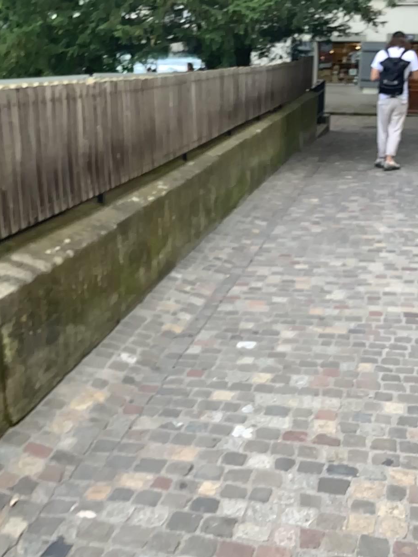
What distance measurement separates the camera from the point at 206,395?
10.5 ft

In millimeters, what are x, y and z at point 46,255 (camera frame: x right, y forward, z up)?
(-702, 3150, 100)

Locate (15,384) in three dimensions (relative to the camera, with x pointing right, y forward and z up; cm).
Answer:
(-75, 285, -41)

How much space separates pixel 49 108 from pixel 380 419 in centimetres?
198

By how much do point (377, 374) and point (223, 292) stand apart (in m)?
1.47

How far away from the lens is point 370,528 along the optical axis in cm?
223

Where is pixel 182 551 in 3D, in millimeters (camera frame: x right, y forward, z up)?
(-78, 2162, -810)

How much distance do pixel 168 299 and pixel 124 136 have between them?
3.38 feet

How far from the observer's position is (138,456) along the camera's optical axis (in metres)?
2.71

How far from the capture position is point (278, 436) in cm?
282

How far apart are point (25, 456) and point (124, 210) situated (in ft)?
5.93

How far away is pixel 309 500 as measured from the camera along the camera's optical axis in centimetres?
239

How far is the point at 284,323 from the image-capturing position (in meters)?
4.03

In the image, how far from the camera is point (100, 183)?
4039 mm

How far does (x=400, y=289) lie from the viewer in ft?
15.0

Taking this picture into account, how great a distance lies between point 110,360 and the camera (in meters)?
3.57
